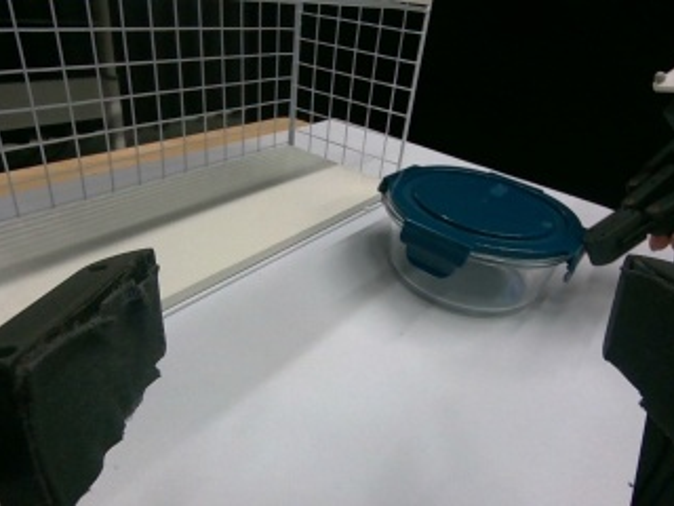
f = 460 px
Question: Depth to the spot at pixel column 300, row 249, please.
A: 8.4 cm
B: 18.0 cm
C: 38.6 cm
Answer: C: 38.6 cm

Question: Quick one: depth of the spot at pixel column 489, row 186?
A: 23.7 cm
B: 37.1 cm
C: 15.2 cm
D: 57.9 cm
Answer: B: 37.1 cm

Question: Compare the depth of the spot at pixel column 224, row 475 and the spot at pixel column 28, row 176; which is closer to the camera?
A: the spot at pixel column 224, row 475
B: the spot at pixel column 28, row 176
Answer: A: the spot at pixel column 224, row 475

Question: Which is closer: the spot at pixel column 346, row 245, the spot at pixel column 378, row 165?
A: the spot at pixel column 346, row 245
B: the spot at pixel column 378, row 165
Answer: A: the spot at pixel column 346, row 245

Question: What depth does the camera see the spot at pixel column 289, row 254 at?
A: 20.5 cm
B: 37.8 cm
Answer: B: 37.8 cm

